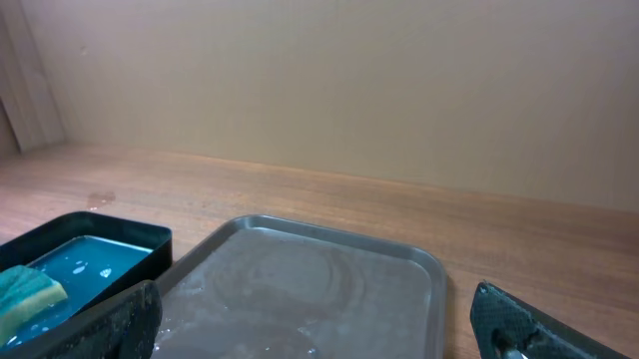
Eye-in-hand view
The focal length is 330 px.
* **the spot at x=201, y=309 depth value (centimeters):** 33.5
* **distance the spot at x=592, y=130 to the spot at x=548, y=259 (centimeters):** 23.0
* **the spot at x=114, y=129 z-depth (centimeters):** 84.0
